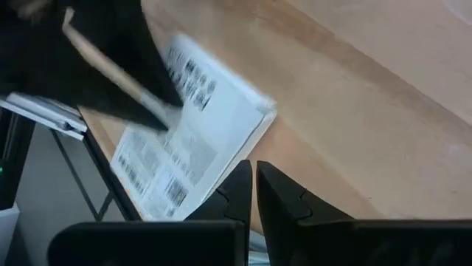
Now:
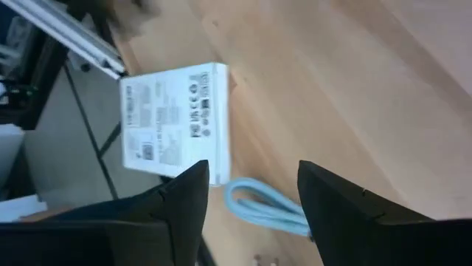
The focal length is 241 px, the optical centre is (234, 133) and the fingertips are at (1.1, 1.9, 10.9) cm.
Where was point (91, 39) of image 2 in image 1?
[50, 105]
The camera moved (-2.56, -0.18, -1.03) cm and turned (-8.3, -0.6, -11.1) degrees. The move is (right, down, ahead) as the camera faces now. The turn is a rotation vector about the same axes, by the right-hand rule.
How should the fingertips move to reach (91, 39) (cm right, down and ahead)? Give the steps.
Match in image 1: (50, 105)
Lens distortion: small
With the camera's turn undone = (50, 105) rotated by (8.3, 0.6, 11.1) degrees = (59, 33)
Parallax in x = 59 − 91 = -32 px
Pixels from centre = 59 − 234 = -175 px
Depth = (focal length × move right − pixels from centre × move ahead) ÷ parallax = (241 × (-2.56) − (-175) × (-1.03)) ÷ (-32) = (-616.96 − 180.25) ÷ (-32) = -797.21 ÷ (-32) = 24.9 cm
Right of the camera ≈ -15.0 cm
Down from the camera ≈ -9.8 cm
Offset = (right, down, depth) − fingertips = (-15.0, -9.8, 24.9) − (1.1, 1.9, 10.9) = (-16.1, -11.7, 14.0) cm
Between the fingers? no
